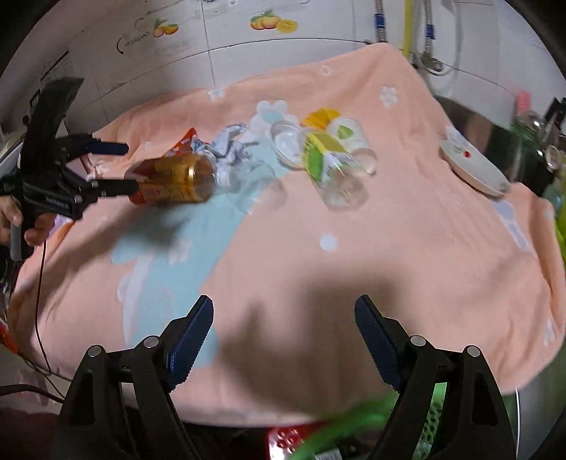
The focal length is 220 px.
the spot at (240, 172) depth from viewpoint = 332 mm
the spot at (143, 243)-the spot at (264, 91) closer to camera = the spot at (143, 243)
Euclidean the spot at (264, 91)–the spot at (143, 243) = 374 mm
